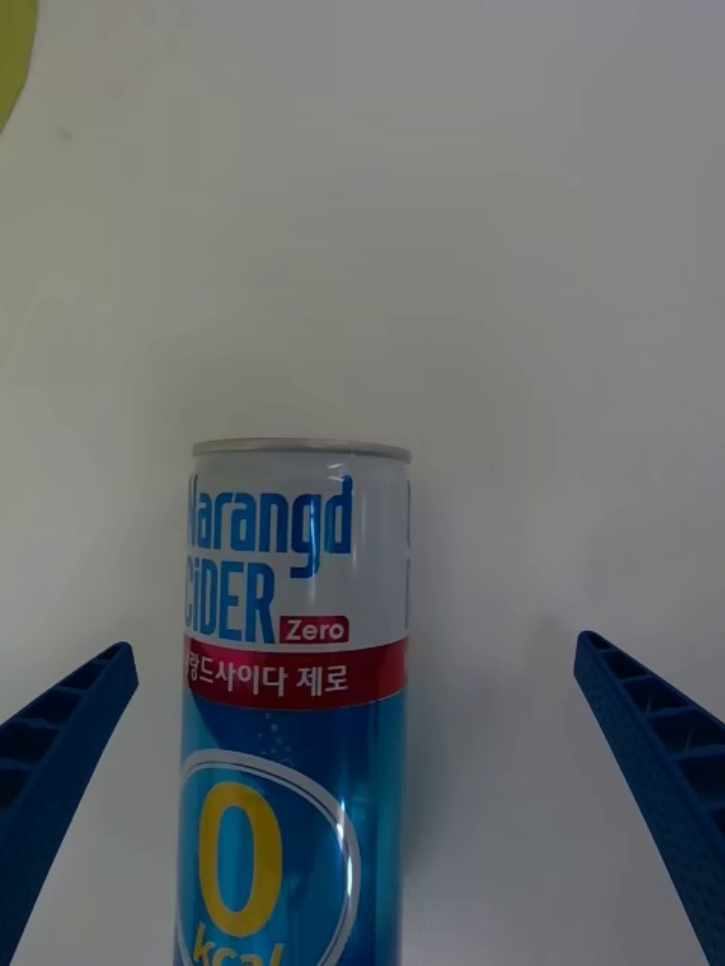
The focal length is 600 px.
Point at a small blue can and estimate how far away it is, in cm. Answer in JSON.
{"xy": [287, 723], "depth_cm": 11.7}
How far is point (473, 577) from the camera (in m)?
0.160
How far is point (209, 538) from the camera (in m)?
0.124
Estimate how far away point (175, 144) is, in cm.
18.3
